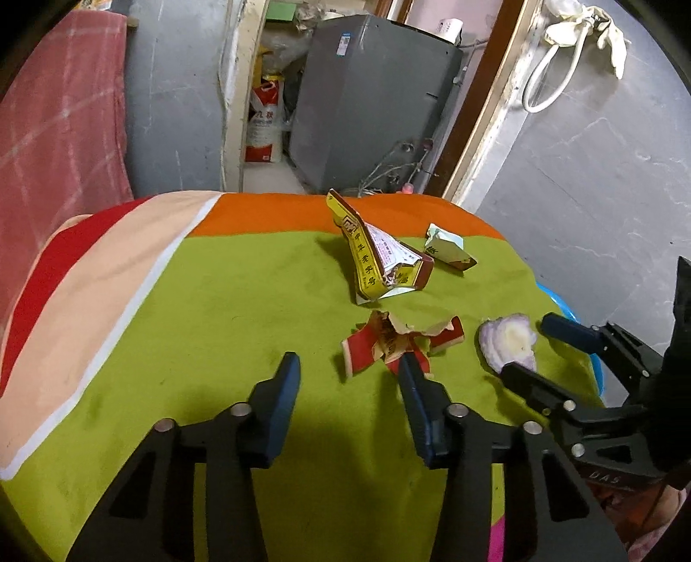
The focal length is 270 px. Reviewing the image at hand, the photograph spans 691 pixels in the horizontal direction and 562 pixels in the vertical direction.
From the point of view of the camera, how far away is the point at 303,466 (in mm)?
95

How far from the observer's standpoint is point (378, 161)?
1.009 m

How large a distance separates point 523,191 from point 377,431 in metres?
0.889

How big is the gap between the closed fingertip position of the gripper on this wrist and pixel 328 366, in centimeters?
1.0

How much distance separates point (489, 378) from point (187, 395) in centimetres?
16.8

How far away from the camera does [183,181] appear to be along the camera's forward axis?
46.5cm

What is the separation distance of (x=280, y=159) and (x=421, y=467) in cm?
154.2

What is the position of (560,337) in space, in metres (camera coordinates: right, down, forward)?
(0.168, 0.036, 0.157)

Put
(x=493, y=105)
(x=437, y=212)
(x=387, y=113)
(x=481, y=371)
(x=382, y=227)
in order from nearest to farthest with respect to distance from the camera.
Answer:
(x=481, y=371), (x=382, y=227), (x=437, y=212), (x=493, y=105), (x=387, y=113)

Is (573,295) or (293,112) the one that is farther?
(293,112)

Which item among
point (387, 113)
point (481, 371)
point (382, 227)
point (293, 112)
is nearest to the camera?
point (481, 371)

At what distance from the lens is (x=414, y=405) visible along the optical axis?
0.281 ft

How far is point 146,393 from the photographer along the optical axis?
8.9cm

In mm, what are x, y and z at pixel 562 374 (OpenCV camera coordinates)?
(164, 63, 145)

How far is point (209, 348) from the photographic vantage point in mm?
118

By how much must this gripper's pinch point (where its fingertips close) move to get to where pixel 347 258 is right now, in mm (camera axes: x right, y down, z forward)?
(0, -57, 50)

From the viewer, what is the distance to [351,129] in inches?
34.15

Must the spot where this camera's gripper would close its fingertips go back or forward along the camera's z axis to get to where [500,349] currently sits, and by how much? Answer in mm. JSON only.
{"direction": "forward", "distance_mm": 19}

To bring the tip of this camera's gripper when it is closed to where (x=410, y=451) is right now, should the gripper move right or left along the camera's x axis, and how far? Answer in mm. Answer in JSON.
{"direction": "right", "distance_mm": 31}

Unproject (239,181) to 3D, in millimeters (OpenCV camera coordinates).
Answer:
(-256, -262, 555)

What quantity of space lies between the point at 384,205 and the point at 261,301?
0.165 m

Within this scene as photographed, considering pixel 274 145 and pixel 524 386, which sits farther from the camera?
pixel 274 145

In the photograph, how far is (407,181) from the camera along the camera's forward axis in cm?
103.0

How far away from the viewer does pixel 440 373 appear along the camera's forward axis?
0.142 meters

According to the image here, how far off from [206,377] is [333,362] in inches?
2.56

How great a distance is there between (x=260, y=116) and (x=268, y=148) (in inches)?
7.72

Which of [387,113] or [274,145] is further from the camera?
[274,145]
